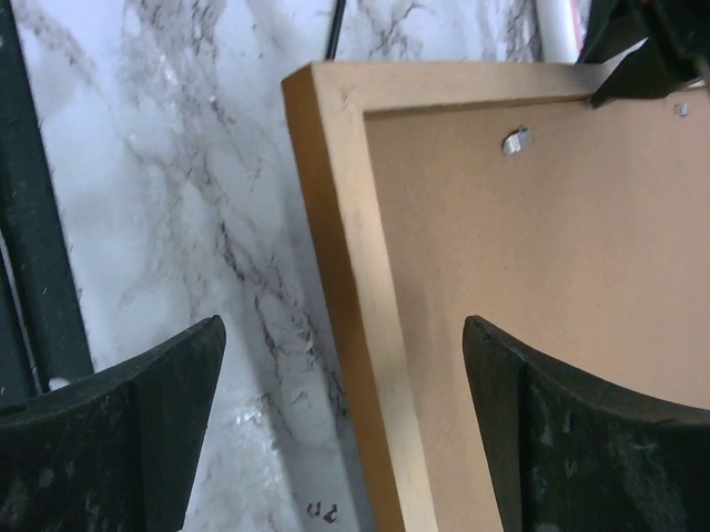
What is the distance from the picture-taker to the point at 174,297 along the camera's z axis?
203 millimetres

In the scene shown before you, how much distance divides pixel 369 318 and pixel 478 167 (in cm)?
8.6

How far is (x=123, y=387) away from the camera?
88 mm

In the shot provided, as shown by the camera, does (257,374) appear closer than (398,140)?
No

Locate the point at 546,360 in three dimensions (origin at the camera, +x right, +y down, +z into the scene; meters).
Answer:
(0.043, 0.021, 0.099)

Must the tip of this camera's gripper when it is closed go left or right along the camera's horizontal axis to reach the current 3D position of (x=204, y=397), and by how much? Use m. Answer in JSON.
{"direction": "left", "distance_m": 0.040}

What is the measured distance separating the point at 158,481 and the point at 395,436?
0.072 m

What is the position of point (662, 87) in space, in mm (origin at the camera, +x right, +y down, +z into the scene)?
(116, -69, 163)

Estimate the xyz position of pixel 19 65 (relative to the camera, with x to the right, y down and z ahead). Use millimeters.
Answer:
(-141, -84, 178)

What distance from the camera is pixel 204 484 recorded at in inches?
8.18

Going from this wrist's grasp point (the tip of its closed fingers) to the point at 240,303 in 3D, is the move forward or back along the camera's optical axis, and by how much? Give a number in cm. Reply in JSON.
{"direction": "forward", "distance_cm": 6.9}

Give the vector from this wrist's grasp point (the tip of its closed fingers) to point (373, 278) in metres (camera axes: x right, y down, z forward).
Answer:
(0.011, -0.016, -0.012)

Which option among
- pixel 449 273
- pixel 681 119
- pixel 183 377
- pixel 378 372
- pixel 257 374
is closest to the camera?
pixel 183 377

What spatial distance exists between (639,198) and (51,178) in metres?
0.310

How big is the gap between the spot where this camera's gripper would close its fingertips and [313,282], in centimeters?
9.0

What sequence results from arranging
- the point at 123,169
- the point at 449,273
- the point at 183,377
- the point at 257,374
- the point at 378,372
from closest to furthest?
the point at 183,377 < the point at 378,372 < the point at 449,273 < the point at 123,169 < the point at 257,374

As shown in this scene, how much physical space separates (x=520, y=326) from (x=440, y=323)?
4.9 cm

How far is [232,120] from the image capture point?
218 millimetres

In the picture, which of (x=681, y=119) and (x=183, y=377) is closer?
(x=183, y=377)

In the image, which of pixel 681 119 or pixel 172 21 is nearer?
pixel 172 21

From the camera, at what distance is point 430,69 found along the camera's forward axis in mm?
149

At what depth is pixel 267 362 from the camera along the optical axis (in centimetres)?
22.4

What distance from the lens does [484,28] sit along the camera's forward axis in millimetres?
301

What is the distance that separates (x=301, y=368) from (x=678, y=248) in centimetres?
26.3

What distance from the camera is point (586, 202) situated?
227 millimetres

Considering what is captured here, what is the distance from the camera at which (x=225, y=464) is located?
0.212 meters

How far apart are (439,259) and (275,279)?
0.309ft
